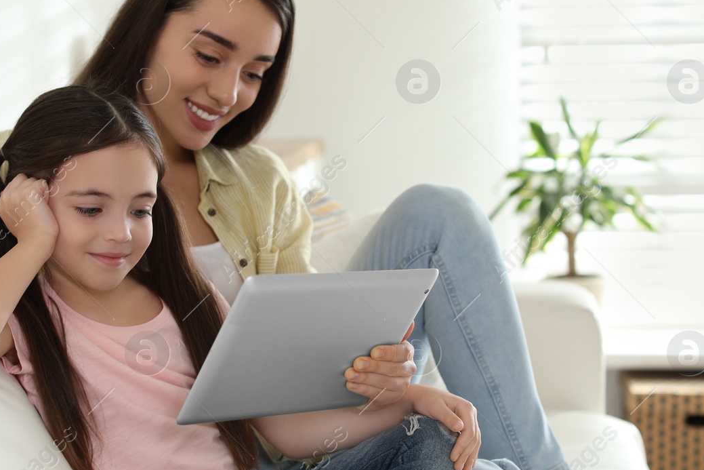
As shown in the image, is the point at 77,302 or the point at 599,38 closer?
the point at 77,302

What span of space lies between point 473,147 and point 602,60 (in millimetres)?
471

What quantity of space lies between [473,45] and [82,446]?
2161 mm

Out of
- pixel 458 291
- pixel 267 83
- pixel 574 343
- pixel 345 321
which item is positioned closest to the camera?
pixel 345 321

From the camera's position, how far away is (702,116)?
9.48ft

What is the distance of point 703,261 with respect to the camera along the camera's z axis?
2.92 m

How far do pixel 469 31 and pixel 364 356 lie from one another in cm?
201

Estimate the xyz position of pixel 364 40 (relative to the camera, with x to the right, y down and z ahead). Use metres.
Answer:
(0.04, -0.61, 2.89)

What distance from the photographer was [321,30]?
2.89 metres

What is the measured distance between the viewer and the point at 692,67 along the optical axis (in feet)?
9.44

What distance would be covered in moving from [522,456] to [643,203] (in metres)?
1.70

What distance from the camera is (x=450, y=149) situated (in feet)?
9.65

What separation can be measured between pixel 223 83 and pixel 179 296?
0.38m

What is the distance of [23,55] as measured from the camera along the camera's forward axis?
192 cm

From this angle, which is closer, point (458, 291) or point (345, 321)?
point (345, 321)

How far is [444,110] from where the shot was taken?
2.92 m

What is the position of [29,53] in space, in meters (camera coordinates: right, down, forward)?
(-0.70, -0.39, 1.95)

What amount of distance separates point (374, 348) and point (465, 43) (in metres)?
1.99

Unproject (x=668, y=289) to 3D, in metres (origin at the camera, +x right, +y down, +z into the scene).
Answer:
(0.97, 0.17, 2.92)

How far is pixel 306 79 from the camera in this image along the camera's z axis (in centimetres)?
290

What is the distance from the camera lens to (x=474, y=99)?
2900mm

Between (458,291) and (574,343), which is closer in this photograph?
(458,291)

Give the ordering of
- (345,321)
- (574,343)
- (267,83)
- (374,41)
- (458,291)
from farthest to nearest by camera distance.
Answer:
(374,41)
(574,343)
(267,83)
(458,291)
(345,321)
